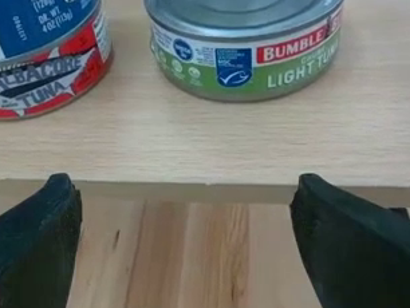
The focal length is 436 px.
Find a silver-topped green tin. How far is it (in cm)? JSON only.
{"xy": [249, 18], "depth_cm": 16.5}
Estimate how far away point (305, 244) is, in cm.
9.6
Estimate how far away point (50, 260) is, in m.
0.08
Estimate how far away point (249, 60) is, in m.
0.16
